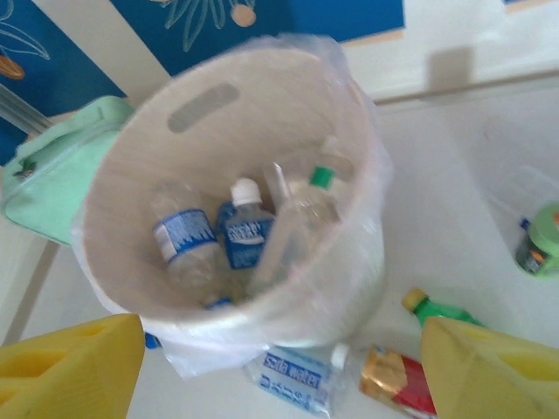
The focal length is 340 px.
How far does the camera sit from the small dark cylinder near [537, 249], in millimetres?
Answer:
Depth: 360 millimetres.
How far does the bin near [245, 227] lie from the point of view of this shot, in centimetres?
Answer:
Around 35.2 centimetres.
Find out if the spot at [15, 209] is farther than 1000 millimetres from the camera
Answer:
no
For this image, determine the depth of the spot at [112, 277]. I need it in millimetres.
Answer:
Its depth is about 279 millimetres.
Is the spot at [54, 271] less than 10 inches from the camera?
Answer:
no
